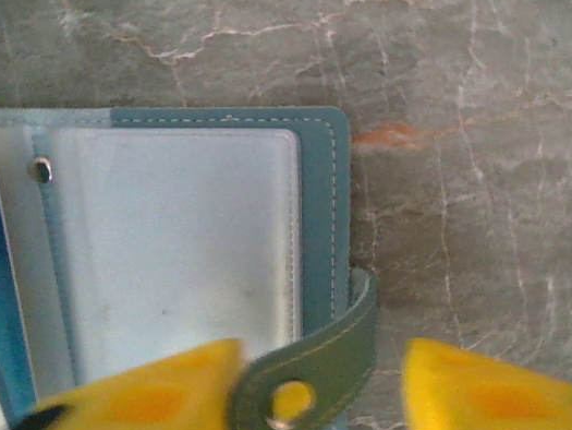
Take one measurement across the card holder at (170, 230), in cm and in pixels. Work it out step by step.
Actual span ≈ 9.3 cm
Edges: (18, 286), (370, 284)
Span in pixels = √((370 - 18)² + (286 - 284)²) = 352 px
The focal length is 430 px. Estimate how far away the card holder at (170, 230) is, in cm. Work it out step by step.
Depth = focal length × actual span / span in pixels = 430 × 9.3 / 352 = 11.4 cm
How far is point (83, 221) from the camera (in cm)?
11.0
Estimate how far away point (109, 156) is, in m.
0.11
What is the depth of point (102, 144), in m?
0.10
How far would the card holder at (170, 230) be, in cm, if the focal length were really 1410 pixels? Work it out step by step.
Depth = focal length × actual span / span in pixels = 1410 × 9.3 / 352 = 37.3 cm
